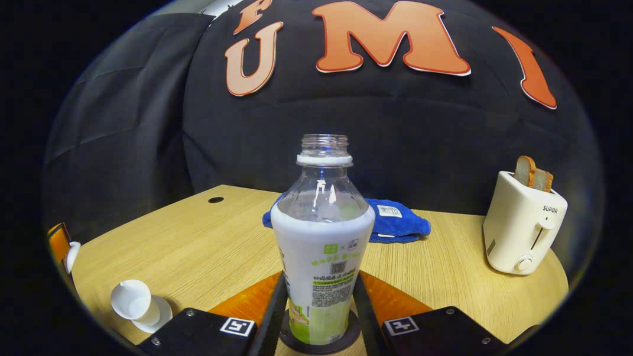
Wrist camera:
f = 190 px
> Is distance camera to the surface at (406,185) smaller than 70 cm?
yes
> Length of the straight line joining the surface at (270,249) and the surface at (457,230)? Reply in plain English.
Somewhere around 40.3 cm.
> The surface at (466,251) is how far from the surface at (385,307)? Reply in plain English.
Around 31.9 cm, point to point.
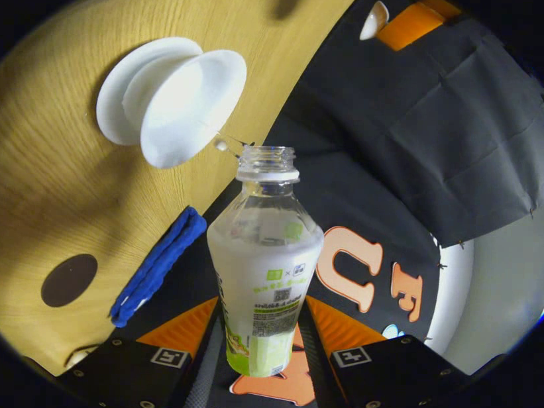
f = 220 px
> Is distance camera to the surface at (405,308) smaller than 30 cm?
no
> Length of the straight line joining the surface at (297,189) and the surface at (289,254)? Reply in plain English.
Somewhere around 72.9 cm.
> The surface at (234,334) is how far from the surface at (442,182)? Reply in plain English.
Around 117.0 cm, point to point.
